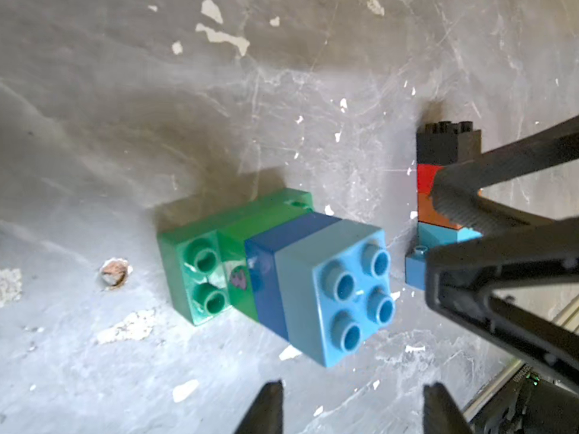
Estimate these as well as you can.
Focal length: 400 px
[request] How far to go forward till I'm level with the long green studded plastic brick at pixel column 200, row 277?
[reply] About 5.3 cm
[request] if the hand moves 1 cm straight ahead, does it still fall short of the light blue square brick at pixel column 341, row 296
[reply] Yes
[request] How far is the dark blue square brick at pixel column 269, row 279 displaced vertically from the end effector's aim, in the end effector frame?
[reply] Up 0.2 cm
